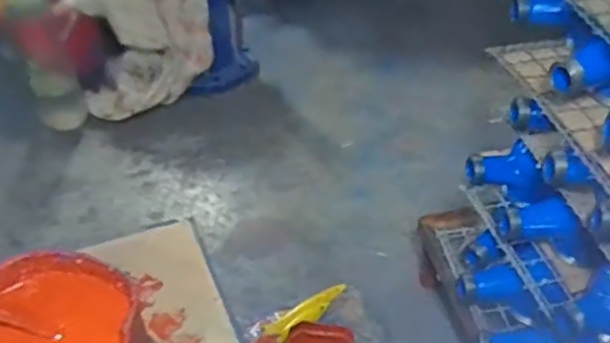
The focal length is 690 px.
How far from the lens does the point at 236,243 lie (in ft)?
3.658

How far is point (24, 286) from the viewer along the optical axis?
26.18 inches

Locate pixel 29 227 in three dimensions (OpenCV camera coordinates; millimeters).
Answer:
(-412, 90, 1121)

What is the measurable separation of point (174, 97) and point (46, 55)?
0.216m

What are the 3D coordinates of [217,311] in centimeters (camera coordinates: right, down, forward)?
(-8.8, 14.4, 71.5)

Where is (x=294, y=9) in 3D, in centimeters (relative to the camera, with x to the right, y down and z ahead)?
(-1.6, -36.2, 163.8)

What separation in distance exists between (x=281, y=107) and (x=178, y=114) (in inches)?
7.43

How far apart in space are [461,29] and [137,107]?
864 millimetres

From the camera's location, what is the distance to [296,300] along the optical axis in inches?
40.13

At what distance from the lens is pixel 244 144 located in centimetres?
129.7

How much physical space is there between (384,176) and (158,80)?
425 mm

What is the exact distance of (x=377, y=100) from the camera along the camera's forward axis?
1.380 meters

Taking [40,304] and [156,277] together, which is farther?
[156,277]

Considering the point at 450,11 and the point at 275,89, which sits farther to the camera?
the point at 450,11

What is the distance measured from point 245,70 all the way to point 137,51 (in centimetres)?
20.8

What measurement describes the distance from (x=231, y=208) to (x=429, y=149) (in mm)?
372

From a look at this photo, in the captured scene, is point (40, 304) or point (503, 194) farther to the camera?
point (503, 194)

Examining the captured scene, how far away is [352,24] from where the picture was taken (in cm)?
165.7

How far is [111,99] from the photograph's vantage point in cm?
132.8

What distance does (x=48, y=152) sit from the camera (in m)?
1.247

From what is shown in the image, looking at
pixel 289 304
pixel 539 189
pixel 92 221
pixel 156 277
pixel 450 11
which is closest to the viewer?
pixel 156 277

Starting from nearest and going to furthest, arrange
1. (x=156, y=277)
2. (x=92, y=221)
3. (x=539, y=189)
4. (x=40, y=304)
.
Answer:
1. (x=40, y=304)
2. (x=156, y=277)
3. (x=539, y=189)
4. (x=92, y=221)

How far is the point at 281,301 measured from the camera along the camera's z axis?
1019 mm
